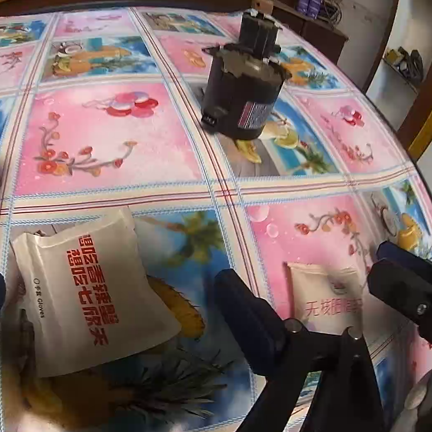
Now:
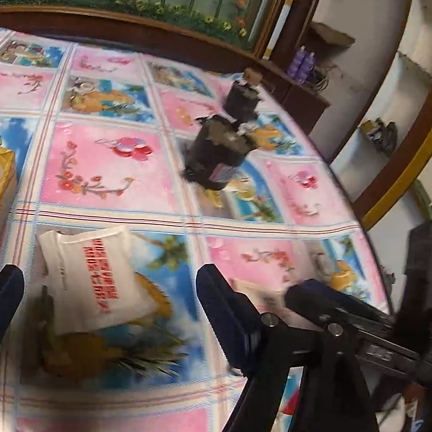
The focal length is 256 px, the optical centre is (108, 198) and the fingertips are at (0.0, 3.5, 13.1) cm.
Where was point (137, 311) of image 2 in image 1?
[149, 336]
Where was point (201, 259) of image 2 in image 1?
[241, 241]
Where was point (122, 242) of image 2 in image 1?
[123, 235]
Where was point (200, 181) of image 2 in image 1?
[226, 131]
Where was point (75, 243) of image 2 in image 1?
[56, 246]
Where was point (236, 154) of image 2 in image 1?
[265, 86]
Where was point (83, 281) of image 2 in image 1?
[68, 302]
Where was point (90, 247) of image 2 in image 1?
[75, 250]
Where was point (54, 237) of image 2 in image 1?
[27, 243]
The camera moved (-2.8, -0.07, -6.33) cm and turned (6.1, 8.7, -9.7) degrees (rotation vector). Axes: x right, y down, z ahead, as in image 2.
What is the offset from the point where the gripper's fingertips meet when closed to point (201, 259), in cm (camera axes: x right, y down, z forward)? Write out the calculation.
Match in image 1: (241, 241)
Lens distortion: noticeable, but triangulation still works here
With the camera's turn undone = (241, 241) rotated by (-6.1, -8.7, 9.7) degrees = (187, 284)
Parallax in y = 284 − 259 = 25 px
Pixels from centre = 284 − 198 = 86 px
Depth = (focal length × move down − pixels from centre × move ahead) ÷ parallax = (256 × (-0.07) − 86 × (-6.33)) ÷ 25 = (-17.92 − (-544.38)) ÷ 25 = 526.46 ÷ 25 = 21.1 cm
Right of the camera ≈ 8.1 cm
Down from the camera ≈ 5.3 cm
Offset = (right, down, depth) − fingertips = (8.1, 5.3, 21.1) − (0.0, 3.5, 13.1) = (8.1, 1.8, 8.0) cm
Would closing now pinch that exact spot? no
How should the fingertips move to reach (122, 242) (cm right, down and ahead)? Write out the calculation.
Match in image 1: (123, 235)
Lens distortion: small
With the camera's turn undone = (123, 235) rotated by (-6.1, -8.7, 9.7) degrees = (75, 262)
Parallax in x = 75 − 122 = -47 px
Pixels from centre = 75 − 108 = -33 px
Depth = (focal length × move right − pixels from centre × move ahead) ÷ parallax = (256 × (-2.8) − (-33) × (-6.33)) ÷ (-47) = (-716.8 − 208.89) ÷ (-47) = -925.69 ÷ (-47) = 19.7 cm
Right of the camera = (x − centre x) × depth ÷ focal length = (122 − 108) × 19.7 ÷ 256 = 1.1 cm
Down from the camera = (y − centre y) × depth ÷ focal length = (242 − 198) × 19.7 ÷ 256 = 3.4 cm
Offset = (right, down, depth) − fingertips = (1.1, 3.4, 19.7) − (0.0, 3.5, 13.1) = (1.1, -0.1, 6.6) cm
Would closing now pinch that exact spot? no
